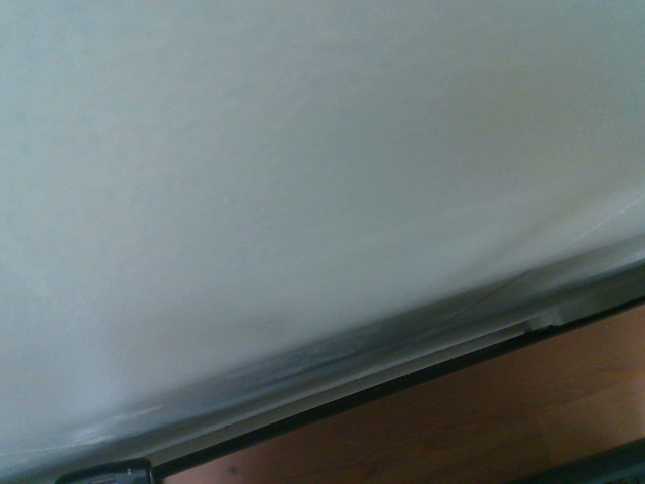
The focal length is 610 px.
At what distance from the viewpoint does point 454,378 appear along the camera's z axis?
437mm

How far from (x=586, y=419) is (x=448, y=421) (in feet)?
0.325

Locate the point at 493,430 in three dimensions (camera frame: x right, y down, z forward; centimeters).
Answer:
(11.9, 13.6, 43.1)

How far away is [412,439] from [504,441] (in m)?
0.065

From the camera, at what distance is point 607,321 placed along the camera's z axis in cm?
45.7

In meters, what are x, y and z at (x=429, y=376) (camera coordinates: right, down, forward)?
(0.076, 0.101, 0.442)

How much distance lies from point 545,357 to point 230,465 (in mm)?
236

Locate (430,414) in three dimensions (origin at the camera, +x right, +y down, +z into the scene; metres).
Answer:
(0.075, 0.125, 0.430)

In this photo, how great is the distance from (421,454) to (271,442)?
4.07 inches

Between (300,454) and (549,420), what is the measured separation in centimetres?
17.7

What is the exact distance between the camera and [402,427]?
42.7 centimetres

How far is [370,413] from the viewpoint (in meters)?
0.427

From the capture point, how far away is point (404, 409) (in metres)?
0.429

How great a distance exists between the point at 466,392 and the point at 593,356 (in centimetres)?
9.9

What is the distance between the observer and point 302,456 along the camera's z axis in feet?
1.369

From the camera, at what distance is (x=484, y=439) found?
1.407 ft

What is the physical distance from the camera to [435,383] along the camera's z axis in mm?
435

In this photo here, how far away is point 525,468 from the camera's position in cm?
42.5
